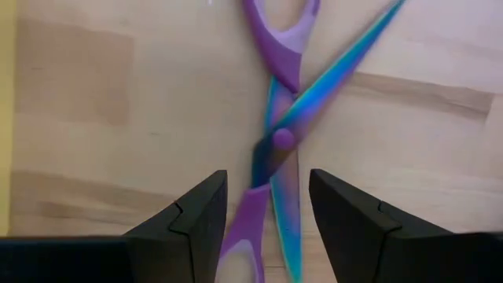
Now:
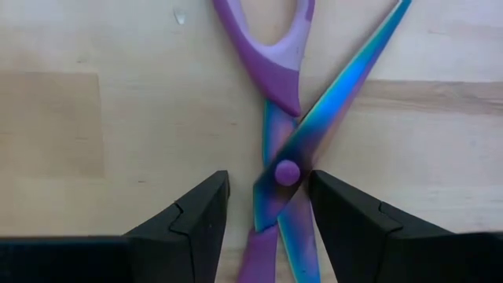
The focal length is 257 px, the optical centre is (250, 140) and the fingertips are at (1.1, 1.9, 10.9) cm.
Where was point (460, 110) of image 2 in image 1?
[428, 107]
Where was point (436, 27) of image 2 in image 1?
[419, 36]
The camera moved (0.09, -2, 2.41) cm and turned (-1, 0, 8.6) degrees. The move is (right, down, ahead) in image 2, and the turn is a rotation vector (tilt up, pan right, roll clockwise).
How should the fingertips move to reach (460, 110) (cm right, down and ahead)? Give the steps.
Same point in image 1: (428, 107)
Lens distortion: small
With the camera's turn undone = (428, 107) rotated by (1, 0, -8.6) degrees = (421, 76)
Disparity in x = 421 - 460 = -39 px
Pixels from centre = 421 - 250 = 171 px
Depth = (focal length * move right - pixels from centre * move ahead) / disparity = (257 * 0.09 - 171 * 2.41) / (-39) = (23.13 - 412.11) / (-39) = -388.98 / (-39) = 10.0 cm
Right of the camera ~ 8.3 cm
Down from the camera ~ -1.2 cm
From the fingertips = (right, down, depth) - fingertips = (8.3, -1.2, 10.0) - (1.1, 1.9, 10.9) = (7.2, -3.1, -0.9) cm
Is that point where the fingertips would close? no
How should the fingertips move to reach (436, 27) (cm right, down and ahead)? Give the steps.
Same point in image 1: (419, 36)
Lens distortion: small
With the camera's turn undone = (419, 36) rotated by (1, 0, -8.6) degrees = (402, 6)
Disparity in x = 402 - 436 = -34 px
Pixels from centre = 402 - 250 = 152 px
Depth = (focal length * move right - pixels from centre * move ahead) / disparity = (257 * 0.09 - 152 * 2.41) / (-34) = (23.13 - 366.32) / (-34) = -343.19 / (-34) = 10.1 cm
Right of the camera = (x - centre x) * depth / focal length = (436 - 250) * 10.1 / 257 = 7.3 cm
Down from the camera = (y - centre y) * depth / focal length = (27 - 140) * 10.1 / 257 = -4.4 cm
From the fingertips = (right, down, depth) - fingertips = (7.3, -4.4, 10.1) - (1.1, 1.9, 10.9) = (6.2, -6.3, -0.8) cm
Is that point where the fingertips would close? no
